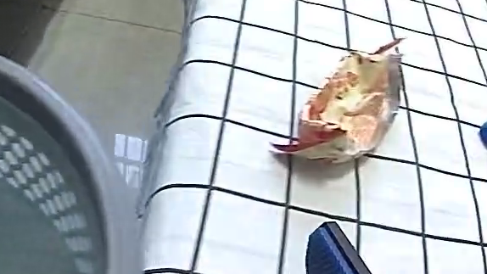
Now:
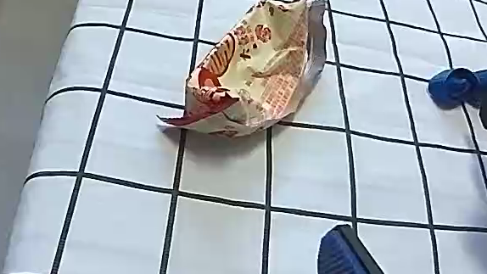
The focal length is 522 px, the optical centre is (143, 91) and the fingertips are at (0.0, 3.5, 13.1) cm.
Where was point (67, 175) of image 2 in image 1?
[199, 187]
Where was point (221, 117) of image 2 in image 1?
[327, 146]
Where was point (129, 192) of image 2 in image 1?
[250, 204]
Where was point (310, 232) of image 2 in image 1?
[390, 243]
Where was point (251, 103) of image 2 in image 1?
[348, 136]
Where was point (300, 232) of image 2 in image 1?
[384, 243]
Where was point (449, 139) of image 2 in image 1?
out of view
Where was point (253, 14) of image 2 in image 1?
[345, 63]
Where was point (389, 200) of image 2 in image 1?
[450, 221]
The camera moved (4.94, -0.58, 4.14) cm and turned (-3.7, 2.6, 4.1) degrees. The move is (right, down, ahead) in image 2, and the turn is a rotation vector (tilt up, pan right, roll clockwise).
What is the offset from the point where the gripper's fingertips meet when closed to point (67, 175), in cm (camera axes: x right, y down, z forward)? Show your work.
In image 1: (199, 187)
Lens distortion: small
With the camera's turn undone = (199, 187) rotated by (3.7, -2.6, -4.1) degrees = (180, 149)
Disparity in x = 180 - 67 = 113 px
Pixels from centre = 180 - 143 = 37 px
Depth = (focal length * move right - pixels from centre * move ahead) / disparity = (522 * 4.94 - 37 * 4.14) / 113 = (2578.68 - 153.18) / 113 = 2425.5 / 113 = 21.5 cm
Right of the camera = (x - centre x) * depth / focal length = (67 - 143) * 21.5 / 522 = -3.1 cm
Down from the camera = (y - centre y) * depth / focal length = (175 - 91) * 21.5 / 522 = 3.5 cm
Offset = (right, down, depth) - fingertips = (-3.1, 3.5, 21.5) - (0.0, 3.5, 13.1) = (-3.1, 0.0, 8.4) cm
Is that point where the fingertips would close? no
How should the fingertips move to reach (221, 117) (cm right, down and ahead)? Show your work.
In image 1: (327, 146)
Lens distortion: too large to triangulate
Estimated depth: about 20.7 cm
Right of the camera = (x - centre x) * depth / focal length = (221 - 143) * 20.7 / 522 = 3.1 cm
Down from the camera = (y - centre y) * depth / focal length = (117 - 91) * 20.7 / 522 = 1.0 cm
Offset = (right, down, depth) - fingertips = (3.1, 1.0, 20.7) - (0.0, 3.5, 13.1) = (3.1, -2.5, 7.6) cm
Is that point where the fingertips would close? no
